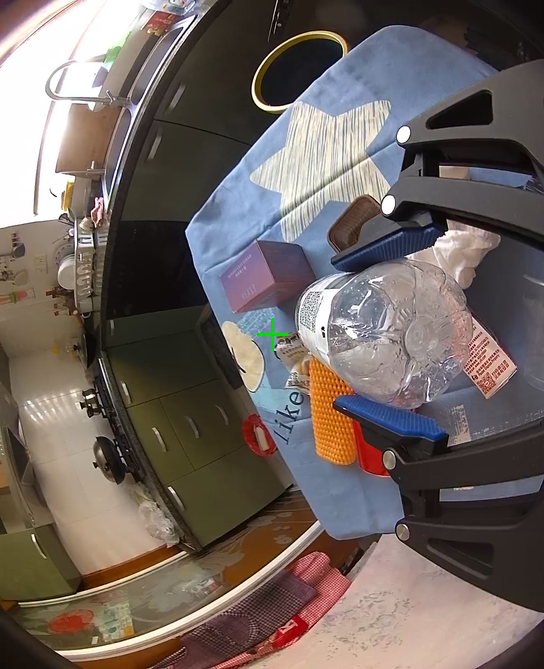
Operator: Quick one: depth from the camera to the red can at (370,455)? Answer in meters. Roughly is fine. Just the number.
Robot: 0.23
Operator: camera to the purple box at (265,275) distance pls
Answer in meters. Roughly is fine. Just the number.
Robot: 0.26
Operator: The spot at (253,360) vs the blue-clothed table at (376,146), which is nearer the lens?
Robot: blue-clothed table at (376,146)
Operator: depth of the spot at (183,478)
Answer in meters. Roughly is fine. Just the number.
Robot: 1.15
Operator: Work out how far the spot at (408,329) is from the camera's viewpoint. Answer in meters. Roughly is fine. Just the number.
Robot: 0.08
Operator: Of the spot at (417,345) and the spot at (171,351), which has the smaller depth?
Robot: spot at (417,345)
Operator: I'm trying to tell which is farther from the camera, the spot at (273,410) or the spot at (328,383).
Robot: spot at (273,410)
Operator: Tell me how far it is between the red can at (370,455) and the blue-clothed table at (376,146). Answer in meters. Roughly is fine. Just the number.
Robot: 0.33
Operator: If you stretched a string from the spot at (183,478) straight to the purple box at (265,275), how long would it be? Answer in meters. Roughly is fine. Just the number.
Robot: 1.30
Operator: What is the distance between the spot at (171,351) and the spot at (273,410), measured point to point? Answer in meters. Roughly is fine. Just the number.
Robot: 1.37
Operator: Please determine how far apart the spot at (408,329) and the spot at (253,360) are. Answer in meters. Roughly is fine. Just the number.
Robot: 0.31
